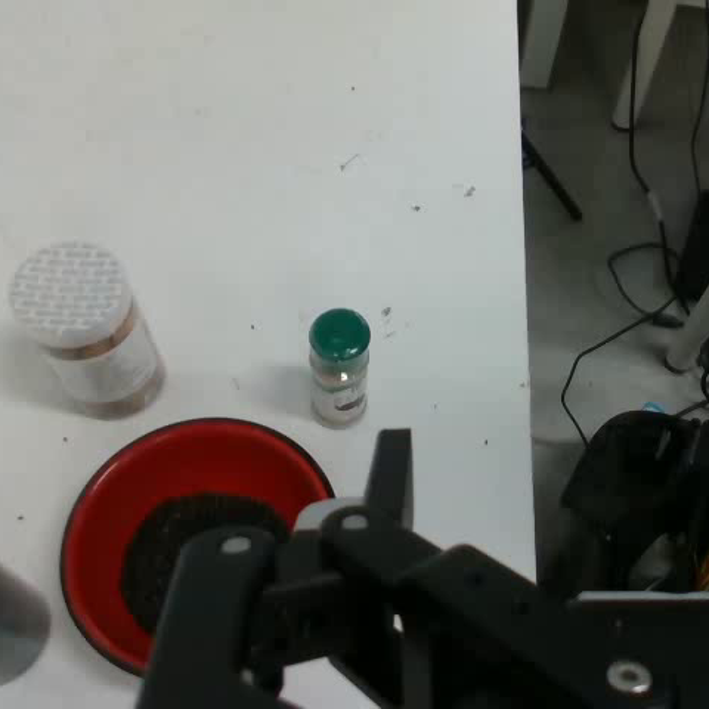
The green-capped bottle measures 0.034 metres across.
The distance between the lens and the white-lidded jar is 0.503 metres.
